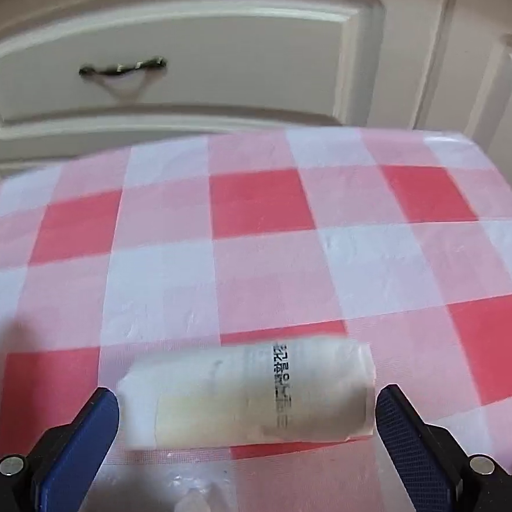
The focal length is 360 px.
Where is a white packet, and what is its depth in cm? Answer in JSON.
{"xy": [292, 390], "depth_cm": 11.8}
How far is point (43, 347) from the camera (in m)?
0.158
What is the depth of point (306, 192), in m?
0.208
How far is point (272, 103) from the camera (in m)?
0.387
